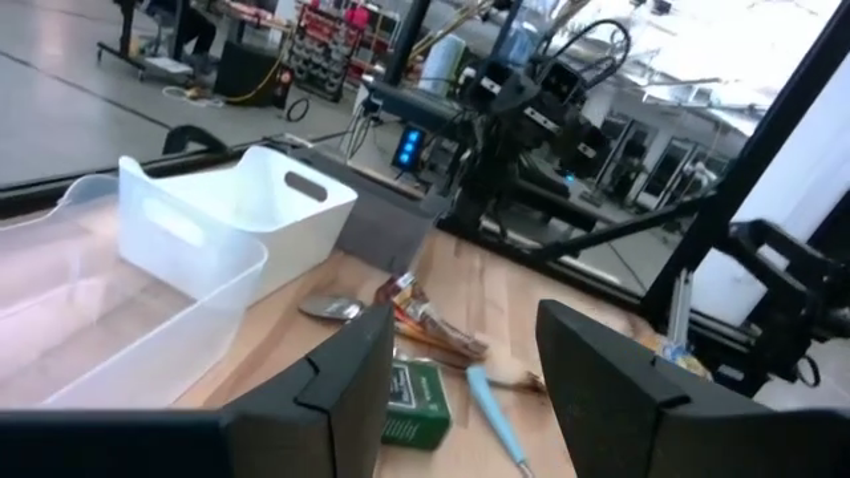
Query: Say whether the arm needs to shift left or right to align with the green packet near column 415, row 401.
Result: From what I can see, left.
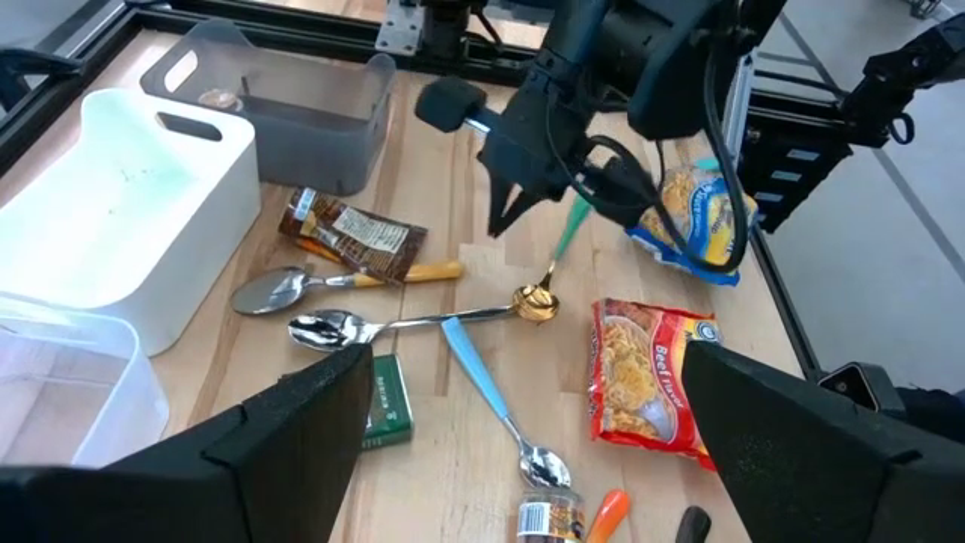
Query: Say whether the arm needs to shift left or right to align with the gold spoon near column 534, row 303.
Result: From what I can see, right.
